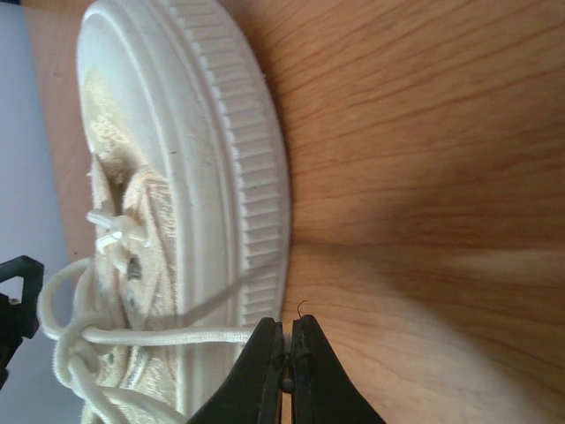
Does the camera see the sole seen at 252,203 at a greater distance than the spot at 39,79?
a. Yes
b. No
b.

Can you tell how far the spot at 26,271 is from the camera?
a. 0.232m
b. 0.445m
a.

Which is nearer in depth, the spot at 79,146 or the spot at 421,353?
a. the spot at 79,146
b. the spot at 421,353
b.

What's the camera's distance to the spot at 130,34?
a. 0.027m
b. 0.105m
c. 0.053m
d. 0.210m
b.

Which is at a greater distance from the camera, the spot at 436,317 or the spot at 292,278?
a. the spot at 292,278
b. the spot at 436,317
a.

